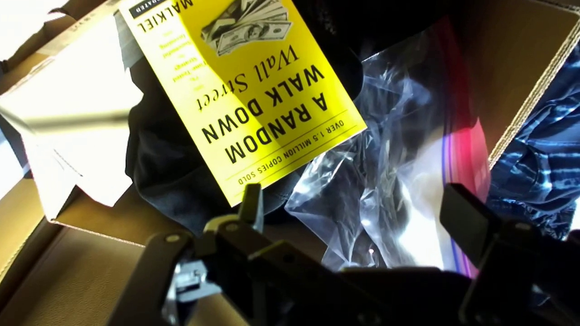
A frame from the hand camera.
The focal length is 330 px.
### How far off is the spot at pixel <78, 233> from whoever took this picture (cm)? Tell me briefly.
It's roughly 37.9 cm from the lens.

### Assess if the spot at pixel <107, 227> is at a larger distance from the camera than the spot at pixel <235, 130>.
Yes

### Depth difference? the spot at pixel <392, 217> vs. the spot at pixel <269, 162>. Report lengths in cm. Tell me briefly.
It's 4.5 cm farther away.

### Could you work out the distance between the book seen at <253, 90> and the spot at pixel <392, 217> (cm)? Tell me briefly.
I'd say 18.7 cm.

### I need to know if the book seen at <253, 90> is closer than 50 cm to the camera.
Yes

